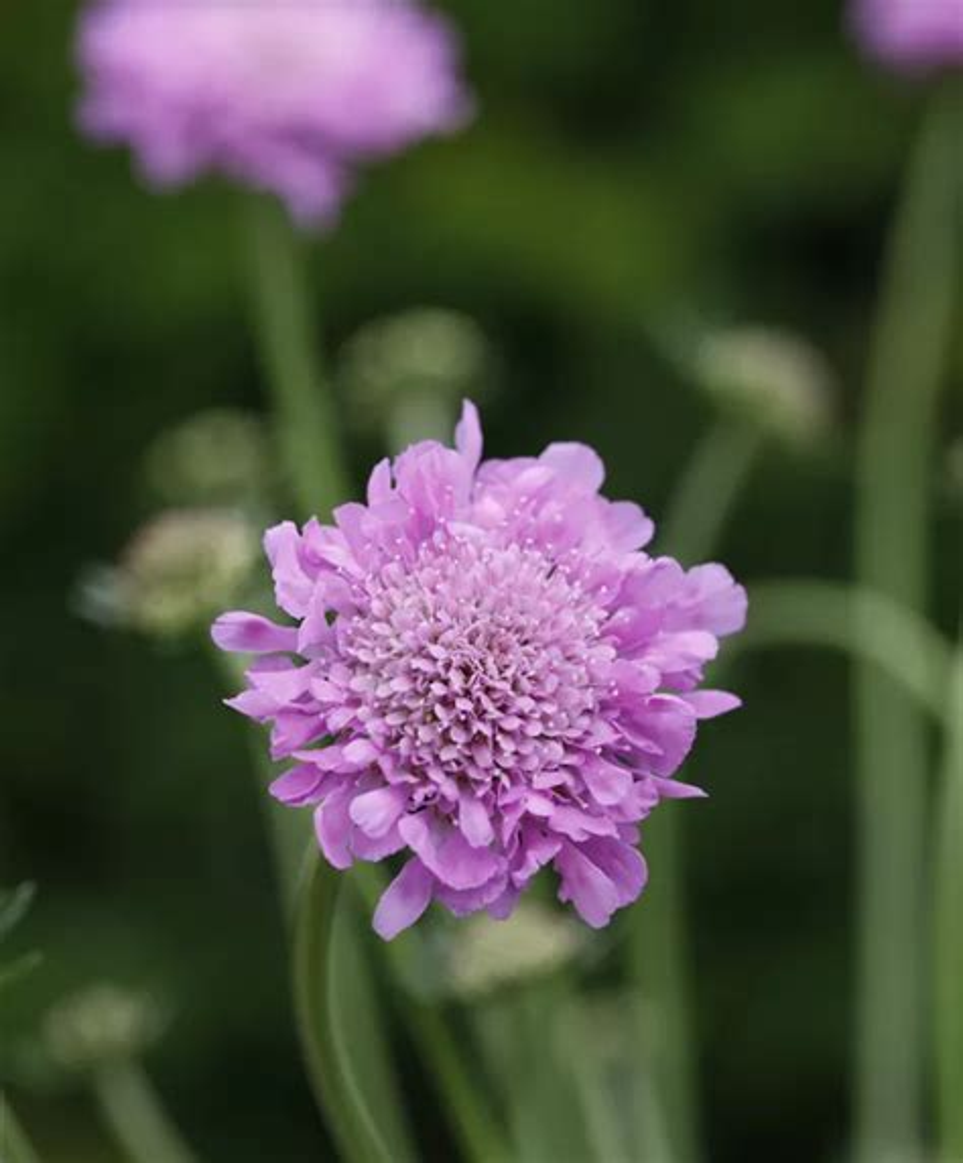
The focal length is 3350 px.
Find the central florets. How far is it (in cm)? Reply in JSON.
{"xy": [476, 663], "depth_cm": 31.9}
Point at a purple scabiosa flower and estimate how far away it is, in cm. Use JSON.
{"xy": [482, 678], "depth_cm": 31.9}
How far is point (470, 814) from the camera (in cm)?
30.8
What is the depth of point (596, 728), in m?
0.31
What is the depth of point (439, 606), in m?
0.32
